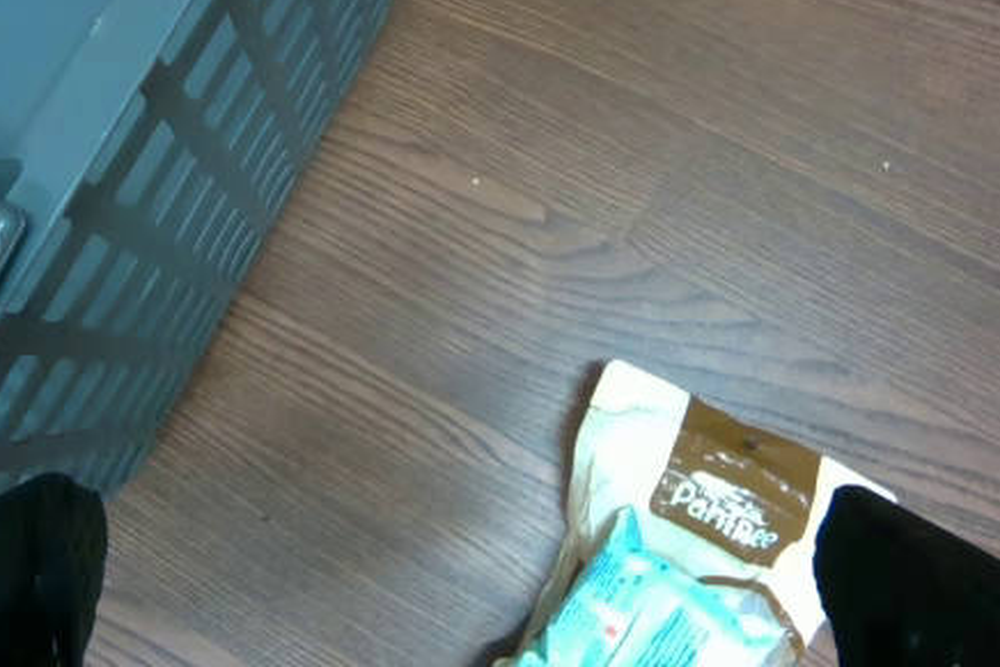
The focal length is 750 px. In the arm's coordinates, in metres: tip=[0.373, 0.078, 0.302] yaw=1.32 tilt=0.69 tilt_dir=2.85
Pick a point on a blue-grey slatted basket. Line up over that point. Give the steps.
Blue-grey slatted basket: pixel (49, 26)
Going straight down, the gripper lands at: (428, 451)
Offset right in the image: about -0.218 m
Offset up in the image: about 0.232 m
Image right, in the arm's axes = (cos(yaw), sin(yaw)) = (cos(1.32), sin(1.32)) = (0.248, 0.969)
Image up, in the arm's axes = (-sin(yaw), cos(yaw)) = (-0.969, 0.248)
Move = offset right * image right + offset up * image up = -0.218 * (0.248, 0.969) + 0.232 * (-0.969, 0.248) = (-0.279, -0.154) m
New position = tip + move = (0.373, 0.078) + (-0.279, -0.154) = (0.094, -0.076) m
Length of the move = sqrt((-0.279)^2 + (-0.154)^2) = 0.319 m
Lined up before the move (within 0.02 m)? 0.319 >= 0.02, so no
